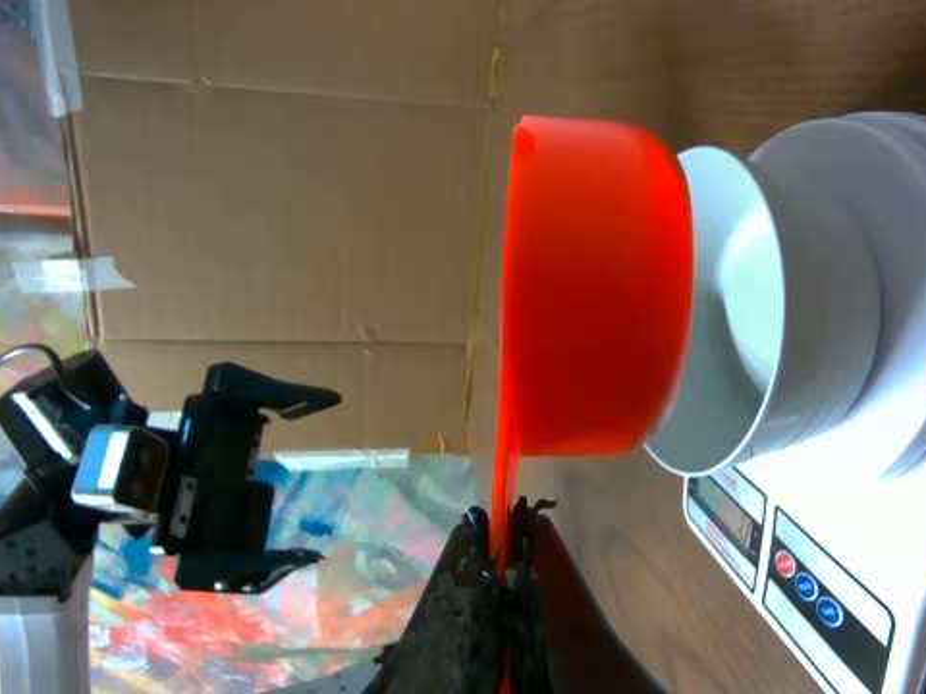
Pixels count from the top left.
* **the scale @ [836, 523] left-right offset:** 5 in to the right
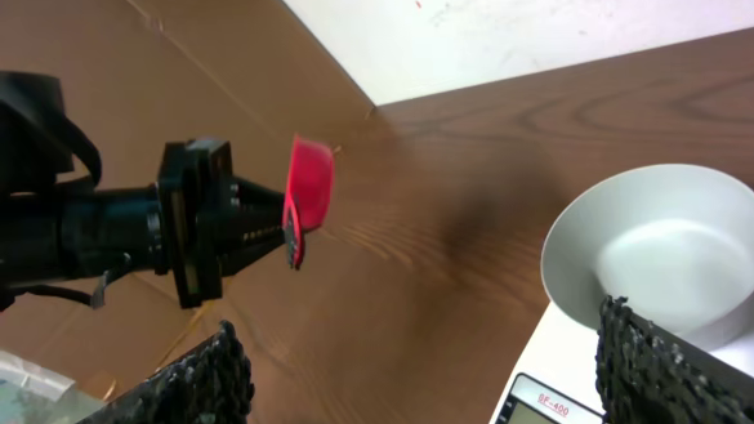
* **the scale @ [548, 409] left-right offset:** 4 in to the right
